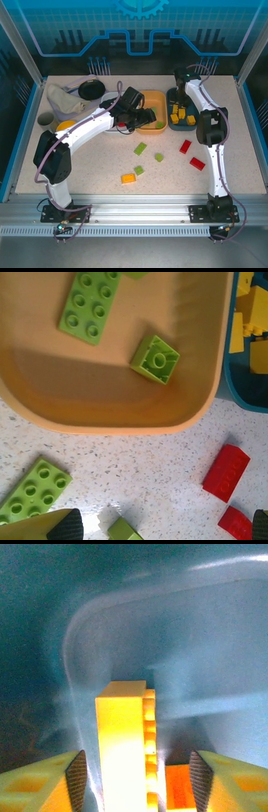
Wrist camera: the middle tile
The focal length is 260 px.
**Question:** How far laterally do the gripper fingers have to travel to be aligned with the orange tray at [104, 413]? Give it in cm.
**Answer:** left 5.2 cm

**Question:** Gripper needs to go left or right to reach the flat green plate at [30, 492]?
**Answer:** left

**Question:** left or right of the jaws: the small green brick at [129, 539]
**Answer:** left

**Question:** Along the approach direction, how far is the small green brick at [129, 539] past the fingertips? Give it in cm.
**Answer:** around 9.2 cm

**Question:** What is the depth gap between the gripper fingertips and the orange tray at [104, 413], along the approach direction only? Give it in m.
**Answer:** around 0.125 m

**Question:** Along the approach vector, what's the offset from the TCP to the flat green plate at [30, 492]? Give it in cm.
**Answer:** around 8.5 cm

